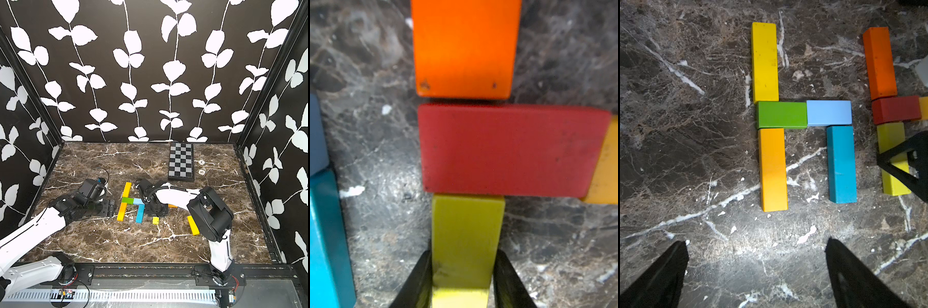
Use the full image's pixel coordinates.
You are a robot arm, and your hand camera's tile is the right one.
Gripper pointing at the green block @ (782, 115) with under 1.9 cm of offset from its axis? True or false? false
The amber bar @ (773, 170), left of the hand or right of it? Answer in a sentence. To bring the tool in line with the amber bar @ (773, 170), nudge it right.
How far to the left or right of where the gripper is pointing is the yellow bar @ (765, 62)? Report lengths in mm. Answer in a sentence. The lateral shift required before the jaws line up with the yellow bar @ (765, 62) is 14 mm right.
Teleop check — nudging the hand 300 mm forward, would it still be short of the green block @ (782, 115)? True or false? false
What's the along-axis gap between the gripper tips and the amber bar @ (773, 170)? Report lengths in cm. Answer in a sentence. Counting only the direction the gripper points, the amber bar @ (773, 170) is ahead of the jaw tips by 10.8 cm.
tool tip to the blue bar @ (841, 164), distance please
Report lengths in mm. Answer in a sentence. From the fingertips, the distance to the blue bar @ (841, 164) comes to 165 mm.
